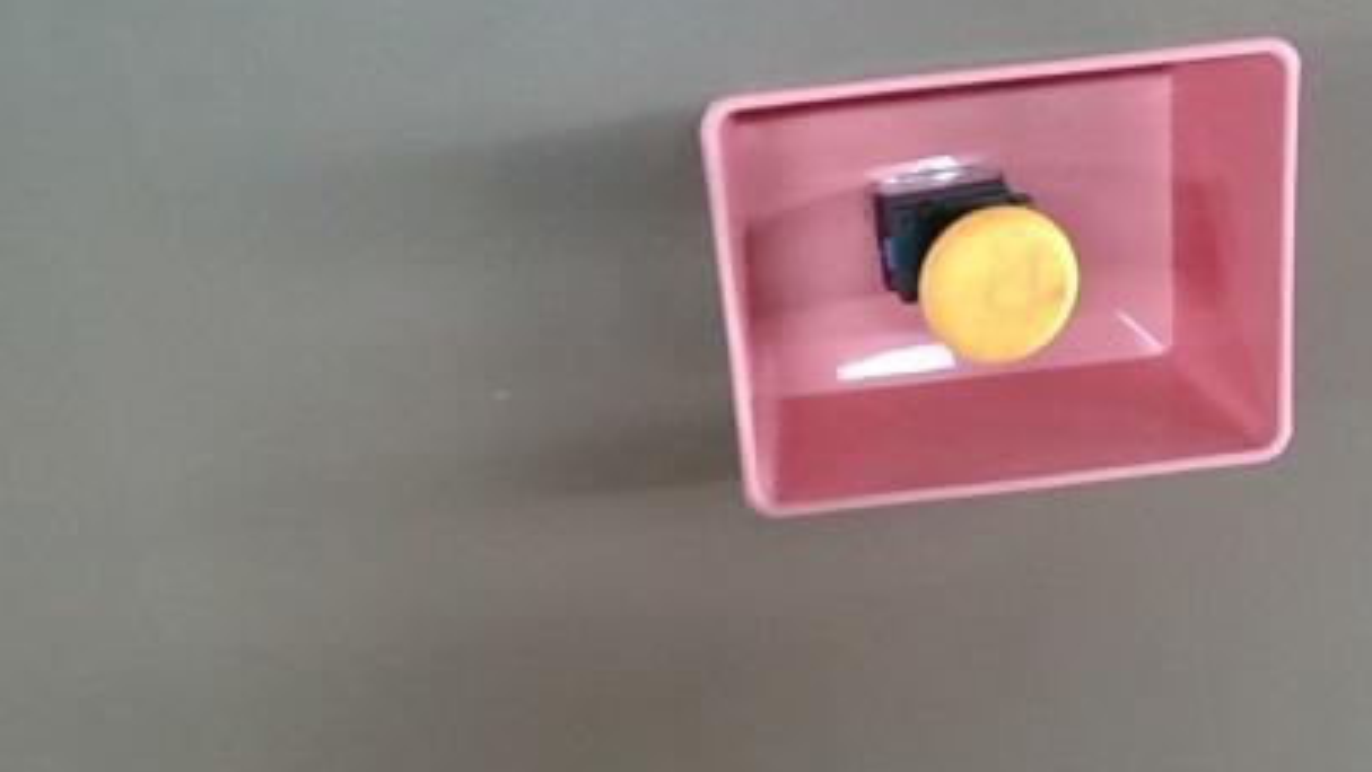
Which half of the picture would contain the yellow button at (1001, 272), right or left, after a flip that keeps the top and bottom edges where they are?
left
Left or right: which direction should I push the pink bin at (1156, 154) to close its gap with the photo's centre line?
left
